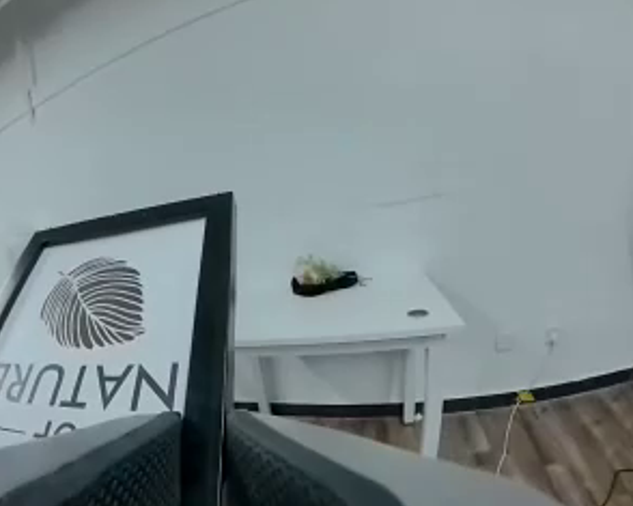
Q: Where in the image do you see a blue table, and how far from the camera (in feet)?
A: no blue table in this image
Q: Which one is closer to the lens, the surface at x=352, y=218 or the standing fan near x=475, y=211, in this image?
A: standing fan not visible
Q: please estimate depth for the white table near x=349, y=326
A: 3.5 feet
